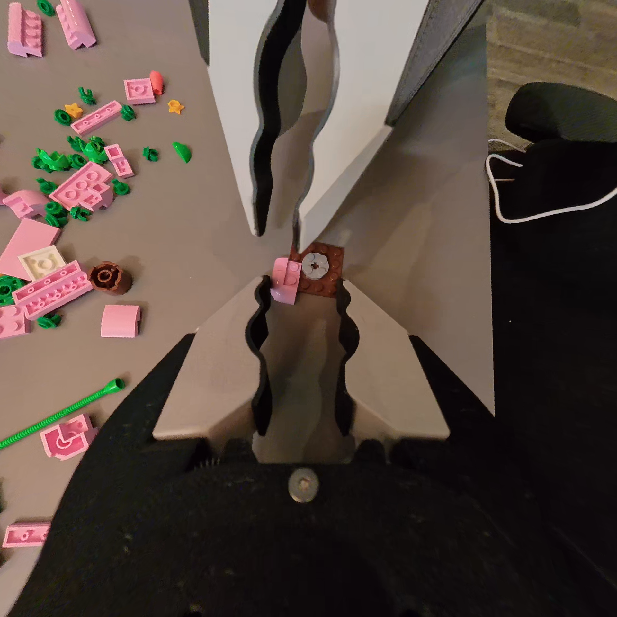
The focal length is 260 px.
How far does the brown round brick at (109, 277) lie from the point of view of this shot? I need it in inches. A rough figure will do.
5

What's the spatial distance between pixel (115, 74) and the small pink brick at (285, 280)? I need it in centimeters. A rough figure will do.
18

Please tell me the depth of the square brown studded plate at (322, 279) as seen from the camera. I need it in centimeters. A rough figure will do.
16

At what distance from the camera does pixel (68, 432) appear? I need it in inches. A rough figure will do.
5

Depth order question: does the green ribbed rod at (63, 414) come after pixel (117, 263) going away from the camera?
no

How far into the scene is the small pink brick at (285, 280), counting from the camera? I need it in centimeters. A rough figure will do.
15

